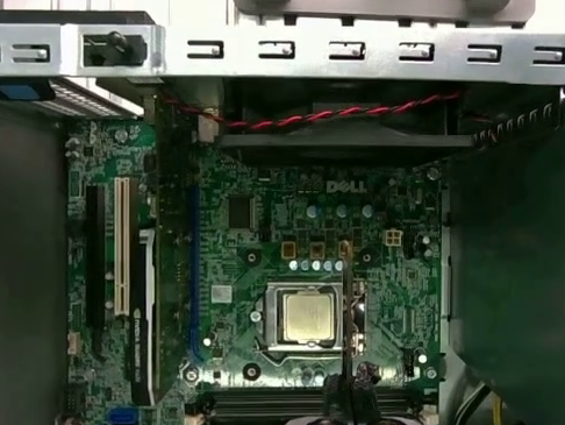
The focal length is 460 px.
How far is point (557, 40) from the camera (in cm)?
14.7
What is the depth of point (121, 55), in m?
0.143
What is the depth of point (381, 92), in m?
0.159
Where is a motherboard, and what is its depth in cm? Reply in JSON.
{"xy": [208, 260], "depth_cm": 30.1}
